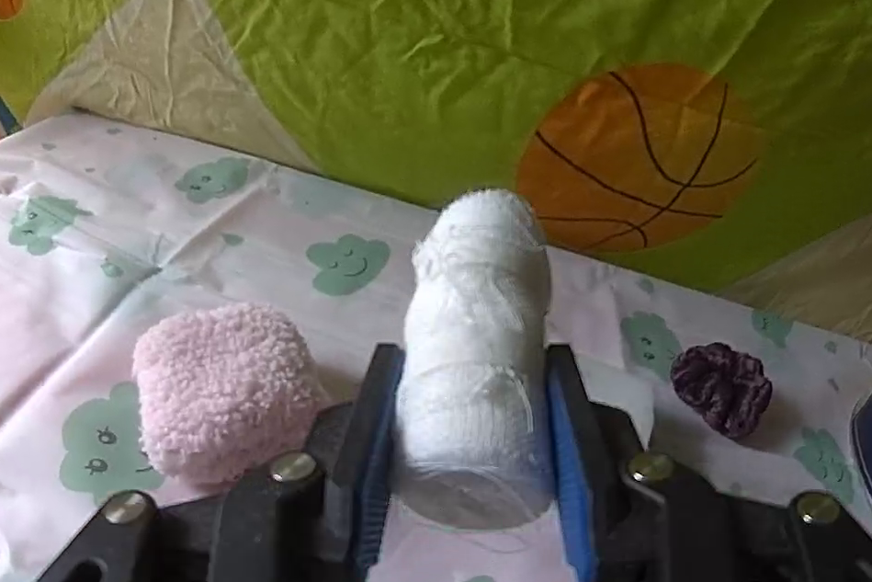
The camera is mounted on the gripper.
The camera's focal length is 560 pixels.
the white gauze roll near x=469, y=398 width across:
0.027 m
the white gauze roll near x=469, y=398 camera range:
0.096 m
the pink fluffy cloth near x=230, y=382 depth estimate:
0.173 m
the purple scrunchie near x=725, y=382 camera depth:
0.266 m
